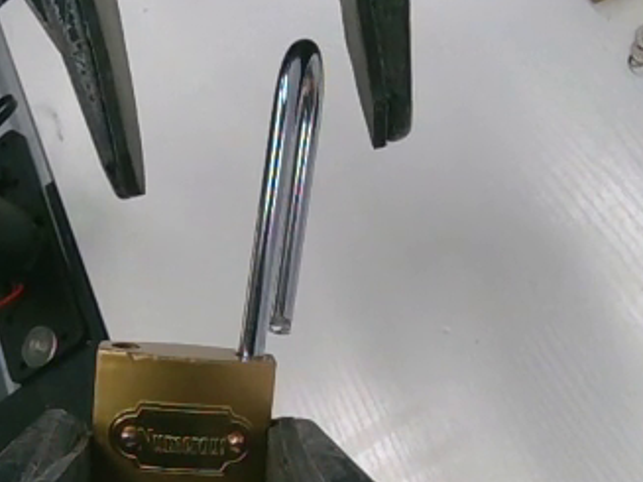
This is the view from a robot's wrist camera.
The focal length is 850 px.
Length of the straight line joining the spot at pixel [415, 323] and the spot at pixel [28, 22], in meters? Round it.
around 0.43 meters
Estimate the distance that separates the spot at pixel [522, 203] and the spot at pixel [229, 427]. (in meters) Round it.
around 0.36 meters
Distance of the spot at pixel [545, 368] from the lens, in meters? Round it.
around 0.44 meters
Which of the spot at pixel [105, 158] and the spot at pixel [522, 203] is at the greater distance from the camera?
the spot at pixel [522, 203]
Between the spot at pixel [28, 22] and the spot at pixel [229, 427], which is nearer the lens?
the spot at pixel [229, 427]
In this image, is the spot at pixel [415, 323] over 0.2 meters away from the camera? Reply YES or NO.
YES
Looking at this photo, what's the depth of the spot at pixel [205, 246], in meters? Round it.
around 0.55 meters
